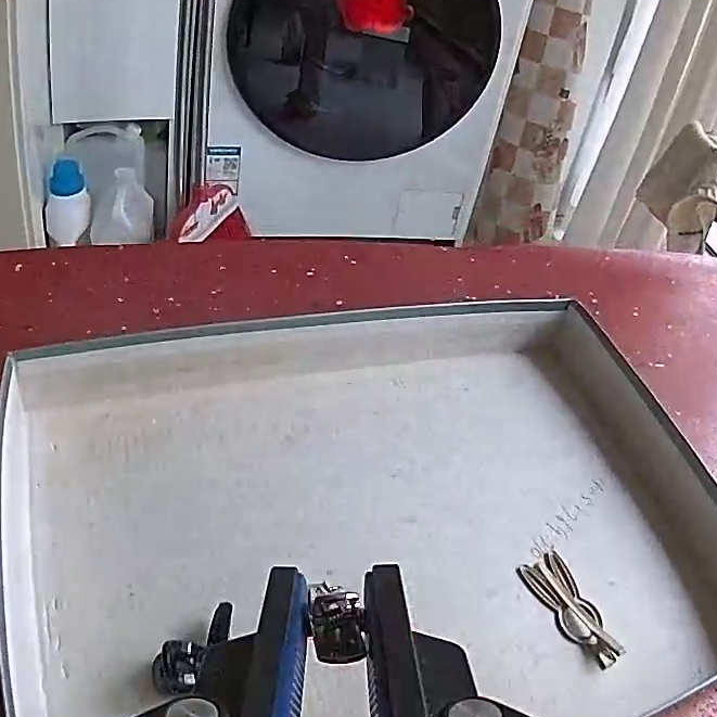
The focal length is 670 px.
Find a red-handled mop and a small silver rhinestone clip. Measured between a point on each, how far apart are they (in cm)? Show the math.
Red-handled mop: at (200, 20), depth ≈ 81.7 cm
Small silver rhinestone clip: at (335, 623), depth ≈ 12.6 cm
Difference in the image plane ≈ 63.0 cm
Depth difference = 81.7 - 12.6 = 69.1 cm
Total distance = √(difference in the image plane² + depth difference²) = √(63.0² + 69.1²) = 93.5 cm
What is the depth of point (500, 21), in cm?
106.8
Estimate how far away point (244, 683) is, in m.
0.09
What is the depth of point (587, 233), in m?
1.33
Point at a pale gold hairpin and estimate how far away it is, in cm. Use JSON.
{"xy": [567, 604], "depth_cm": 25.5}
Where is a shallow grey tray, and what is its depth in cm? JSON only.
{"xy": [71, 367], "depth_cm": 27.9}
